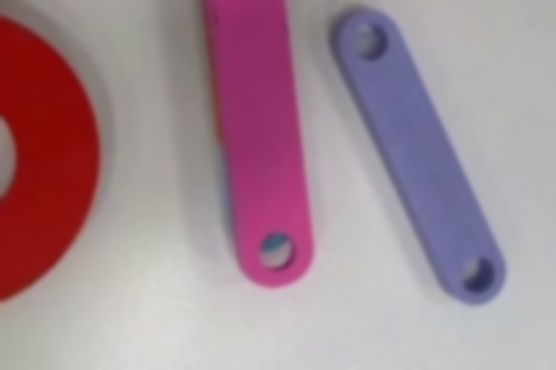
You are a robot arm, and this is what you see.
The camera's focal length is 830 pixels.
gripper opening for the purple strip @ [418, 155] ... 2.0 cm.
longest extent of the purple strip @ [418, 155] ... 8.9 cm.
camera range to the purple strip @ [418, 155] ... 22.2 cm.
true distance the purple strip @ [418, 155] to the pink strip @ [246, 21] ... 6.0 cm.
